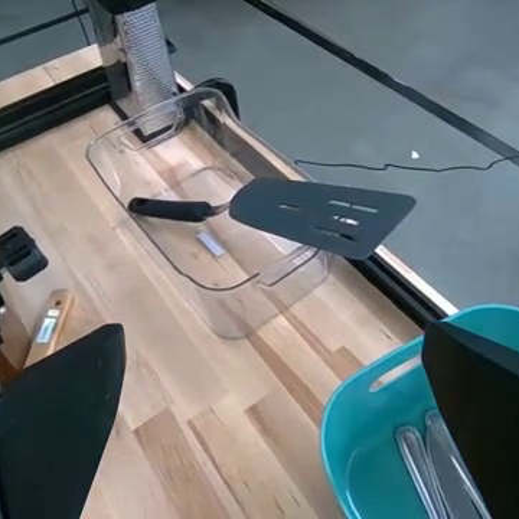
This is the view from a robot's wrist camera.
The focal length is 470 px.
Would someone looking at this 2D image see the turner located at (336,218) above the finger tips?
Yes.

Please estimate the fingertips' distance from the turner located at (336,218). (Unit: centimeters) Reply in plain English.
That's about 29.8cm.

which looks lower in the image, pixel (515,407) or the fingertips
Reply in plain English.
Pixel (515,407) is lower in the image.

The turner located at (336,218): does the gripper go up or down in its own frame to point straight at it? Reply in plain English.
You'd move down.

